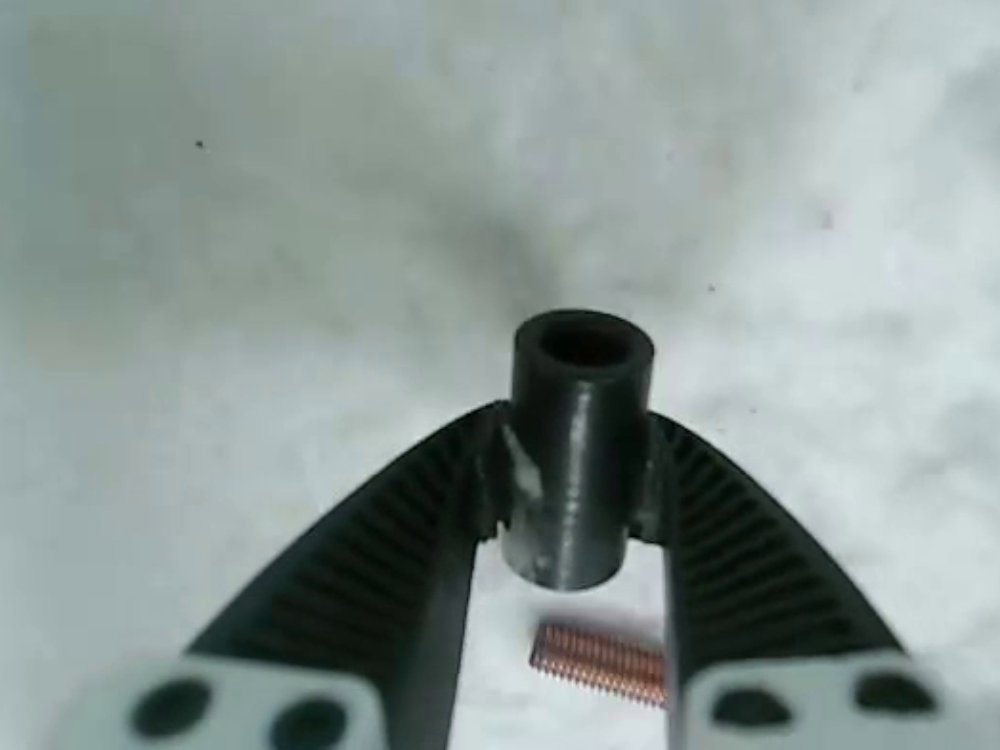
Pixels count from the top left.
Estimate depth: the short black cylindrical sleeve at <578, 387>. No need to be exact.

10 cm

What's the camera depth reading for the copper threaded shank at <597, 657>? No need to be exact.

15 cm

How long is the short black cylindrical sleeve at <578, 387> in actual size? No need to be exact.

4 cm

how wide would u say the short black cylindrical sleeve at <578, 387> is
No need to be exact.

2 cm

